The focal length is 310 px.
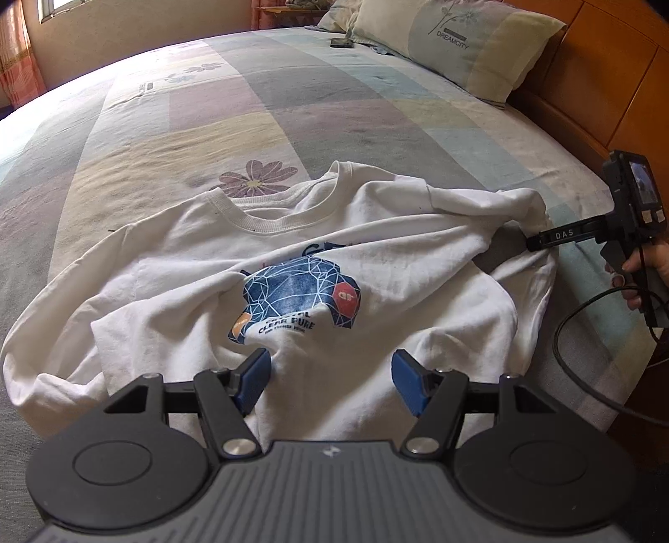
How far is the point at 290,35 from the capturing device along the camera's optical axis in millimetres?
957

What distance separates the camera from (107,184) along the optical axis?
13.06 inches

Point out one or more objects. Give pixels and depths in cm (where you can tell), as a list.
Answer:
- wooden headboard [606,84]
- white T-shirt [317,250]
- pillow [460,42]: 58.2 cm
- patchwork bedsheet [292,104]: 48.4 cm
- black cable [580,383]

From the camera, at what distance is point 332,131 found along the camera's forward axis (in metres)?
0.434

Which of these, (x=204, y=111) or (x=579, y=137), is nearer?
(x=204, y=111)

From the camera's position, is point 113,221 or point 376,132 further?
point 376,132

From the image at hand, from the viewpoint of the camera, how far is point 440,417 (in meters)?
0.071

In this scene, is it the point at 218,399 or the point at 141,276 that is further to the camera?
the point at 141,276

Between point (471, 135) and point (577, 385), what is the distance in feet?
1.542

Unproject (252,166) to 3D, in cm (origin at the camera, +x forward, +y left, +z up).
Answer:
(37.3, 10.1, 14.8)

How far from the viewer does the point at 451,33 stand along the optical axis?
0.584 metres

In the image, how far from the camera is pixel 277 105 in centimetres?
47.9

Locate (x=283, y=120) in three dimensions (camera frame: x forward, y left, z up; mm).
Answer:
(444, 75, 256)

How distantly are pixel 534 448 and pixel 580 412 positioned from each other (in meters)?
0.287

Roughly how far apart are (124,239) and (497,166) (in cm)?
54.8

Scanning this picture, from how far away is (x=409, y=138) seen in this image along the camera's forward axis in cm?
45.2

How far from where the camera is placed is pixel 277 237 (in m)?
0.303

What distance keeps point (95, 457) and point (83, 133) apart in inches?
26.18
